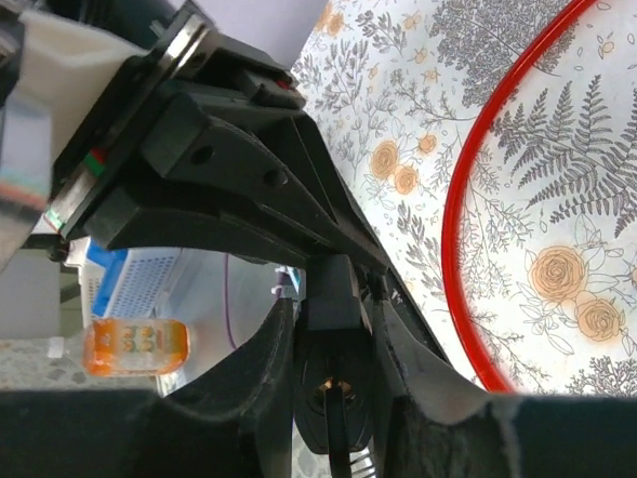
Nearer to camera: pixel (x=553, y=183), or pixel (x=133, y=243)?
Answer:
Pixel (x=133, y=243) is closer to the camera.
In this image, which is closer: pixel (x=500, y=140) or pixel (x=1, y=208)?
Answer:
Pixel (x=1, y=208), I think.
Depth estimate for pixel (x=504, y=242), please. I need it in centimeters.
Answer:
About 35.5 cm.
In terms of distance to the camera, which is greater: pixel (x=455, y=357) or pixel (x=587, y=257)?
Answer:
It's pixel (x=455, y=357).
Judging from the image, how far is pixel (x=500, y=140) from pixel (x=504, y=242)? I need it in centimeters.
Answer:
Approximately 8.4 cm.
